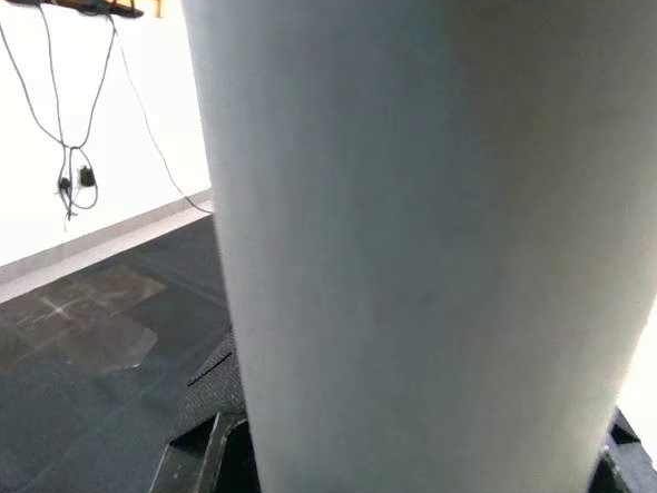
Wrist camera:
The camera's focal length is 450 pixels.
pixel [340, 228] distance from lens - 5cm
pixel [143, 324] compared to the leg at [427, 229], nearer - the leg at [427, 229]
pixel [590, 97] or pixel [168, 275] in front - pixel [590, 97]
